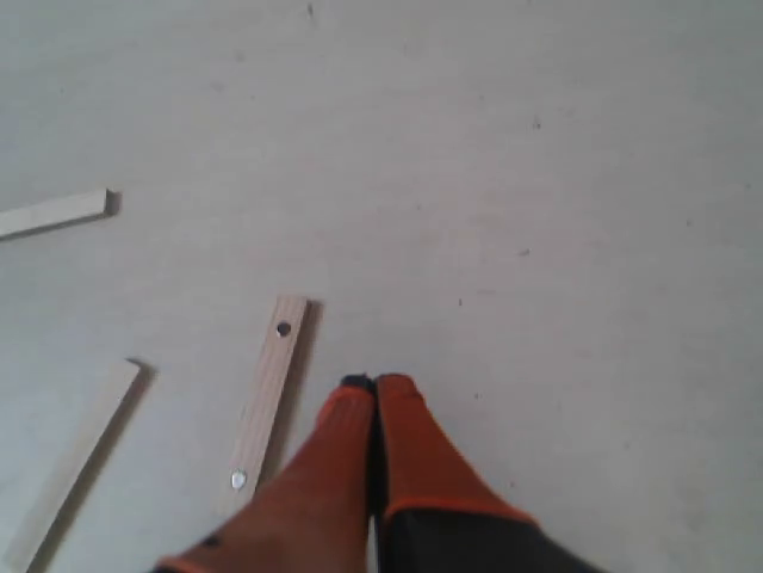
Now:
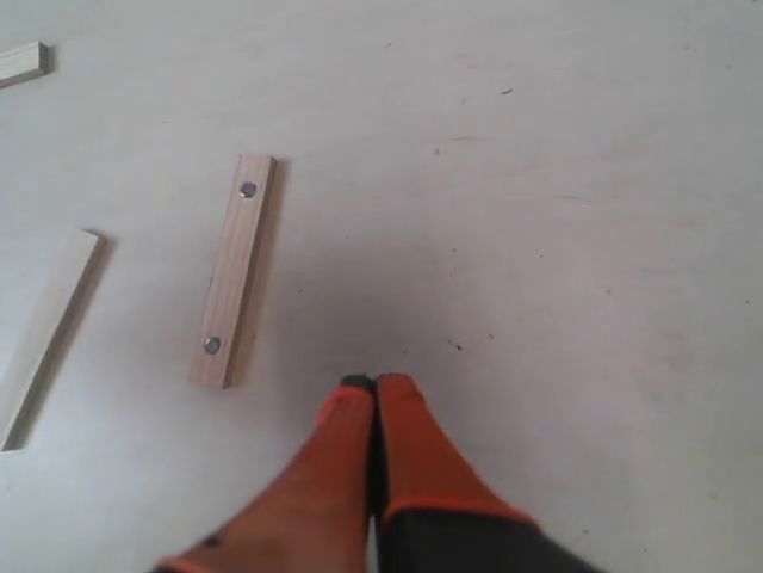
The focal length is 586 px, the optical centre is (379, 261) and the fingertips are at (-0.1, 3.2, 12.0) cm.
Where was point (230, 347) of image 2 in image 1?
[257, 480]
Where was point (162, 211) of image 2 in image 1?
[202, 345]
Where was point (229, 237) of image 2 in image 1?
[263, 372]
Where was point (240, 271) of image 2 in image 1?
[271, 405]
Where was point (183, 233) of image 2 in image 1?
[219, 366]
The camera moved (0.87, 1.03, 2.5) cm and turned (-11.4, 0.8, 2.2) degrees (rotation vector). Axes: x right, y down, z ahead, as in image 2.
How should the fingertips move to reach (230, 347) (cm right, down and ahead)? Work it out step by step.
Match in image 1: (257, 480)
Lens distortion: small
With the camera's turn undone = (257, 480) rotated by (11.4, -0.8, -2.2) degrees = (261, 360)
Parallax in x = 261 - 230 = 31 px
Pixels from centre = 261 - 379 = -118 px
Depth = (focal length · move right - pixels from centre · move ahead) / parallax = (586 · 0.87 - (-118) · 2.5) / 31 = (509.82 - (-295)) / 31 = 804.82 / 31 = 26.0 cm
Right of the camera = (x - centre x) · depth / focal length = (230 - 379) · 26.0 / 586 = -6.6 cm
Down from the camera = (y - centre y) · depth / focal length = (347 - 261) · 26.0 / 586 = 3.8 cm
From the fingertips = (right, down, depth) - fingertips = (-6.6, 3.8, 26.0) - (-0.1, 3.2, 12.0) = (-6.5, 0.6, 14.0) cm
Would the fingertips close on that exact spot? no
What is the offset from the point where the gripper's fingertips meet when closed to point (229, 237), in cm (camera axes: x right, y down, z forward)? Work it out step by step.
Match in image 1: (263, 372)
Lens distortion: small
With the camera's turn undone = (263, 372) rotated by (11.4, -0.8, -2.2) degrees = (259, 259)
Parallax in x = 259 - 229 = 30 px
Pixels from centre = 259 - 379 = -120 px
Depth = (focal length · move right - pixels from centre · move ahead) / parallax = (586 · 0.87 - (-120) · 2.5) / 30 = (509.82 - (-300)) / 30 = 809.82 / 30 = 27.0 cm
Right of the camera = (x - centre x) · depth / focal length = (229 - 379) · 27.0 / 586 = -6.9 cm
Down from the camera = (y - centre y) · depth / focal length = (237 - 261) · 27.0 / 586 = -1.1 cm
From the fingertips = (right, down, depth) - fingertips = (-6.9, -1.1, 27.0) - (-0.1, 3.2, 12.0) = (-6.8, -4.3, 15.0) cm
Would the fingertips close on that exact spot? no
